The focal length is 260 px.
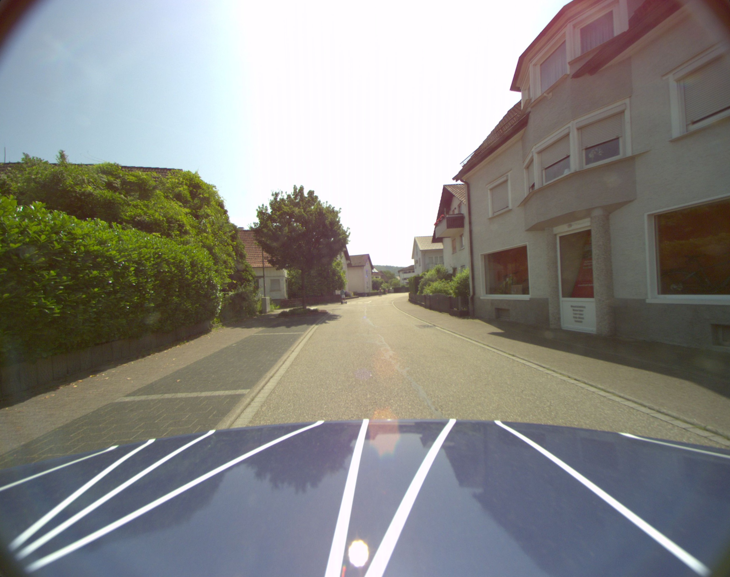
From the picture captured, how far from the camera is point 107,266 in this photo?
5058 mm

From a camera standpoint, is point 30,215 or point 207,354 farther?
point 207,354

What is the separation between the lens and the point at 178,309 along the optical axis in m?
7.63

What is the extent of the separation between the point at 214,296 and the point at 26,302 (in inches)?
239

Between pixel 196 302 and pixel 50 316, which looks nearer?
pixel 50 316

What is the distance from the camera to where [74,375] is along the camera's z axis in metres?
5.13

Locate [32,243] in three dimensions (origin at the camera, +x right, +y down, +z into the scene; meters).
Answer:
(-5.01, -0.71, 3.84)

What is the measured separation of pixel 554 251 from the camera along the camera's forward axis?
7.48 meters

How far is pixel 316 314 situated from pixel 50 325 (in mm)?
12770

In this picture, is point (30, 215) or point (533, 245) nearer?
point (30, 215)

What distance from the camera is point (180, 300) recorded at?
762 centimetres

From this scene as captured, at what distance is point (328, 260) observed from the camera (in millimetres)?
16754

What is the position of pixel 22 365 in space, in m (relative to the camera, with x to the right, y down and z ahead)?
(-5.46, 1.18, 4.07)

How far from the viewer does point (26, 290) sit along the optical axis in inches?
151

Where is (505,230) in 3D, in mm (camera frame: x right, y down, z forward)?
(5227, -2264, 9622)

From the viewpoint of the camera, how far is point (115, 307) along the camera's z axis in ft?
17.7

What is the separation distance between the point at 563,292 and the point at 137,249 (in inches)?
439

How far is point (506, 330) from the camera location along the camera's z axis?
29.9 feet

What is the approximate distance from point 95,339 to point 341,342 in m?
5.65

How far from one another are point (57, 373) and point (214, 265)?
561 centimetres

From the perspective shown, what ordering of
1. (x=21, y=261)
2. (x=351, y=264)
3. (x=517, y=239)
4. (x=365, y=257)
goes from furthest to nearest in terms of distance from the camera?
(x=365, y=257), (x=351, y=264), (x=517, y=239), (x=21, y=261)

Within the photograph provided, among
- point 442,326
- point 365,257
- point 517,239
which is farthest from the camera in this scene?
point 365,257

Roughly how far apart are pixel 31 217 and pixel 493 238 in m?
12.1
